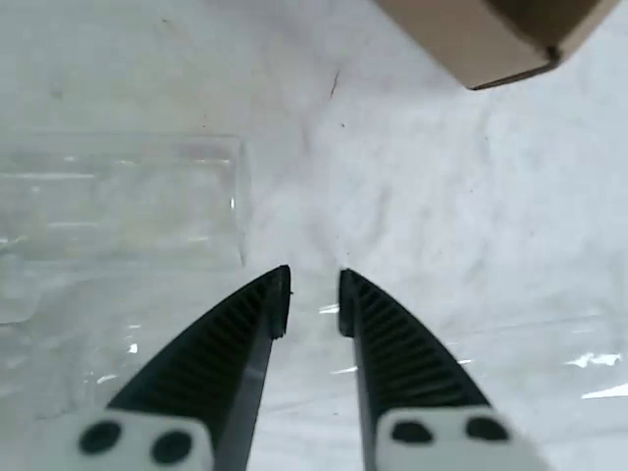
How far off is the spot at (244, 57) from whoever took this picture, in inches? 6.4 in from the camera.
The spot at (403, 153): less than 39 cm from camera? yes
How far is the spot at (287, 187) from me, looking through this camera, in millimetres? Approximately 170 mm.
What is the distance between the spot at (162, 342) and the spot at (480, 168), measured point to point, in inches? About 5.7 in.
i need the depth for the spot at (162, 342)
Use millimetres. Roughly 176 mm from the viewpoint.
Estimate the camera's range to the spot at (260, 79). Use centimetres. About 16.4 cm.
